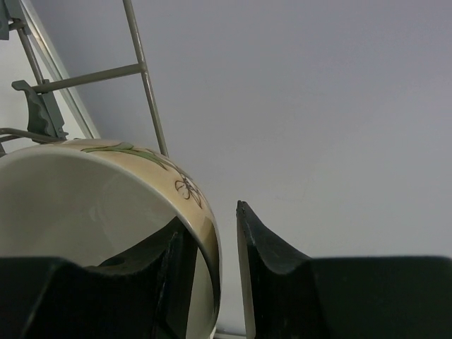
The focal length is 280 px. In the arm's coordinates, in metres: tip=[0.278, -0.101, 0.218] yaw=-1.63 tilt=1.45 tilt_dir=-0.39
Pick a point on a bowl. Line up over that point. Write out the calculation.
Bowl: pixel (82, 199)
Spot straight below the gripper: (147, 213)
Error right in the picture ≈ -0.023 m
Error up in the picture ≈ 0.006 m
Picture right, in the arm's axes = (cos(yaw), sin(yaw)) = (cos(-1.63), sin(-1.63)) = (-0.059, -0.998)
Picture up, in the arm's axes = (-sin(yaw), cos(yaw)) = (0.998, -0.059)
Move = error right × picture right + error up × picture up = -0.023 × (-0.059, -0.998) + 0.006 × (0.998, -0.059) = (0.007, 0.023) m
Target = tip + move = (0.278, -0.101) + (0.007, 0.023) = (0.285, -0.078) m
Length of the move = √(0.007² + 0.023²) = 0.024 m
Lined up before moving (within 0.02 m)? 0.024 ≥ 0.02, so no
